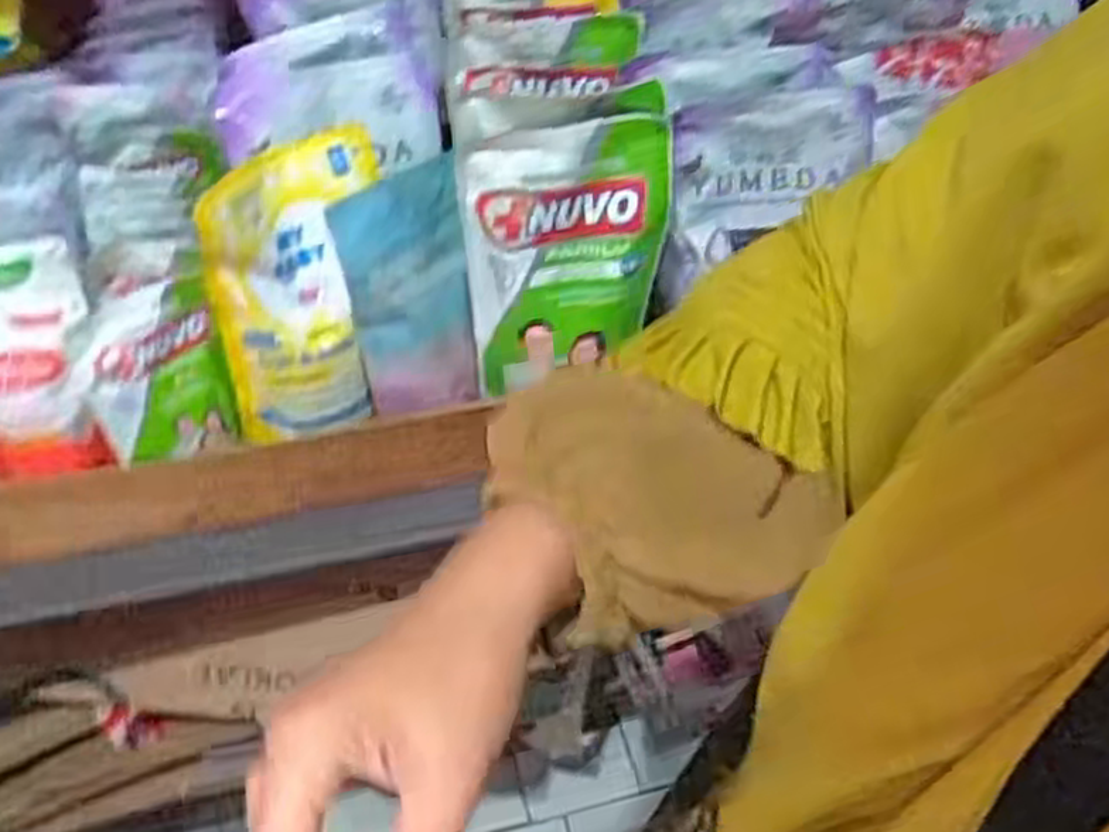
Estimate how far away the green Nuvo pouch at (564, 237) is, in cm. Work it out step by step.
Edge pixels: (507, 134), (507, 392)
Physical size ≈ 16.1 cm
Apparent size = 392 − 134 = 258 px
Focal length ≈ 1060 px
Depth = focal length × physical size ÷ apparent size = 1060 × 16.1 ÷ 258 = 66.1 cm
